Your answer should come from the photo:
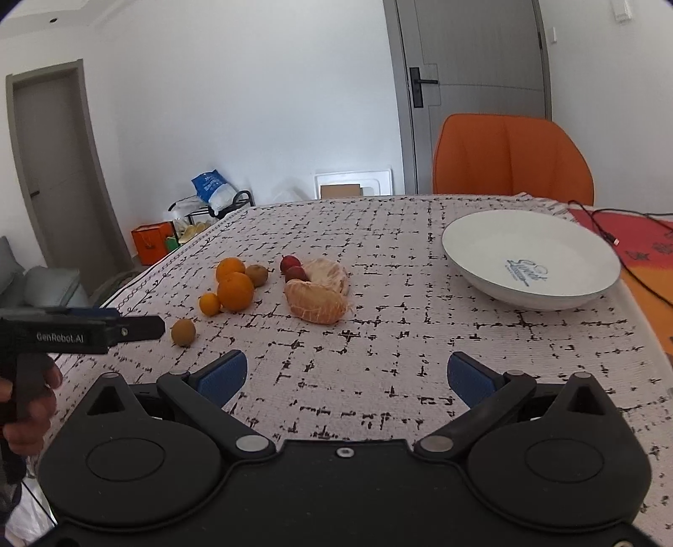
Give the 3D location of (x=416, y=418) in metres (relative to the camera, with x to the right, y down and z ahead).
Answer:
(0.047, 0.091, 0.188)

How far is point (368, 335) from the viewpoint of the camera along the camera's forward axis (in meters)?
0.27

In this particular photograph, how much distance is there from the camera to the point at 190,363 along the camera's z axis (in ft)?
0.85

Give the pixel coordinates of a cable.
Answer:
(608, 235)

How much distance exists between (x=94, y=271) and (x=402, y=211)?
273.6 centimetres

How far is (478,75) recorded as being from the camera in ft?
4.34

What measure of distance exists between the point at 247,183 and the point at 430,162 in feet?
3.92

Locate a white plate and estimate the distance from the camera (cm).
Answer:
[531, 261], 32.1 cm

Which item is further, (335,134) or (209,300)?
(335,134)

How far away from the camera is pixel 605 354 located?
189 mm

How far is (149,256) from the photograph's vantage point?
7.581 ft

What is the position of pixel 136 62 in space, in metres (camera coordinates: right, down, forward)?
(-1.637, -1.695, 1.596)

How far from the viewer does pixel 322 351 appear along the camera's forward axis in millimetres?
258

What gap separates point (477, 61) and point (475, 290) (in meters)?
1.64

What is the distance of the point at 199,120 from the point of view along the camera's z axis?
1.81m

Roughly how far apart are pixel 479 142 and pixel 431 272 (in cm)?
58.2

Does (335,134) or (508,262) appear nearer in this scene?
(508,262)

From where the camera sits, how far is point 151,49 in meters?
1.54

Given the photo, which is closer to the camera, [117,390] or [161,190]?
[117,390]
